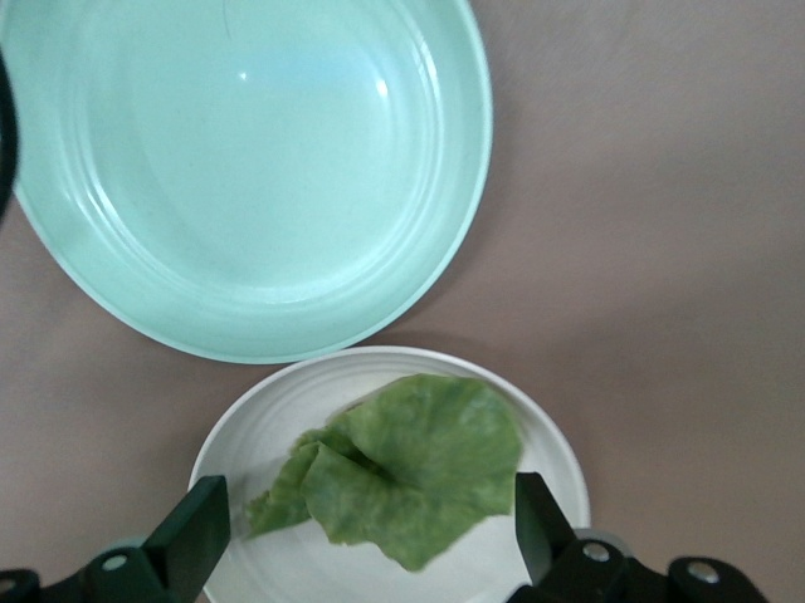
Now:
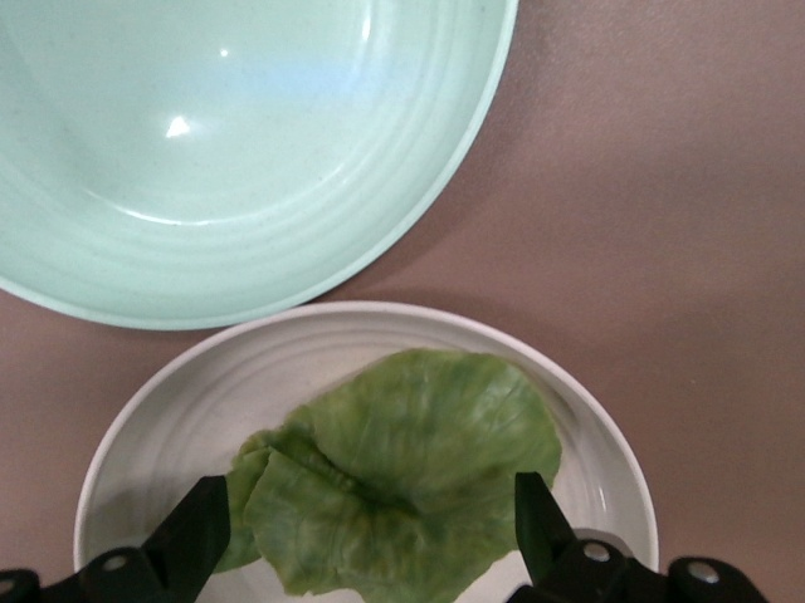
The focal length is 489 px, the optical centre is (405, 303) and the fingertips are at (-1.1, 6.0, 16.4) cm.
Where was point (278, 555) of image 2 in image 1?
[324, 517]
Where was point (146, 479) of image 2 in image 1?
[231, 464]
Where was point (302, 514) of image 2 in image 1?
[341, 488]
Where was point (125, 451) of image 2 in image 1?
[219, 446]
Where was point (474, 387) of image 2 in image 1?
[461, 401]
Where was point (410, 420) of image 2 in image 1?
[417, 423]
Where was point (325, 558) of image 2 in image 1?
[357, 518]
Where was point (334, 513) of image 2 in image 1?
[363, 487]
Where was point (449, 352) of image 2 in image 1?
[444, 377]
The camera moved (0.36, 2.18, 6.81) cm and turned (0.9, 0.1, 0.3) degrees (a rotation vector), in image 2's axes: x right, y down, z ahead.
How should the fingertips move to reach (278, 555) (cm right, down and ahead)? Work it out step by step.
In image 1: (324, 517)
Lens distortion: small
Without the rotation = (324, 517) rotated by (-0.9, -0.1, -0.3) degrees = (324, 527)
Parallax in x = 324 - 278 = 46 px
Pixels from centre = 324 - 405 = -81 px
Depth = (focal length * move right - pixels from centre * move ahead) / parallax = (489 * 0.36 - (-81) * 6.81) / 46 = (176.04 - (-551.61)) / 46 = 727.65 / 46 = 15.8 cm
Right of the camera: about -4.2 cm
Down from the camera: about 8.3 cm
Offset = (right, down, depth) - fingertips = (-4.2, 8.3, 15.8) - (-1.1, 6.0, 16.4) = (-3.1, 2.3, -0.6) cm
Is that point where the fingertips would close? no
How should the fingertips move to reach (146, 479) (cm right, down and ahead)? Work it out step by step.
In image 1: (231, 464)
Lens distortion: small
Without the rotation = (231, 464) rotated by (-0.9, -0.1, -0.3) degrees = (230, 474)
Parallax in x = 230 - 146 = 84 px
Pixels from centre = 230 - 405 = -175 px
Depth = (focal length * move right - pixels from centre * move ahead) / parallax = (489 * 0.36 - (-175) * 6.81) / 84 = (176.04 - (-1191.75)) / 84 = 1367.79 / 84 = 16.3 cm
Right of the camera: about -8.8 cm
Down from the camera: about 5.9 cm
Offset = (right, down, depth) - fingertips = (-8.8, 5.9, 16.3) - (-1.1, 6.0, 16.4) = (-7.7, -0.1, -0.1) cm
Is that point where the fingertips would close? no
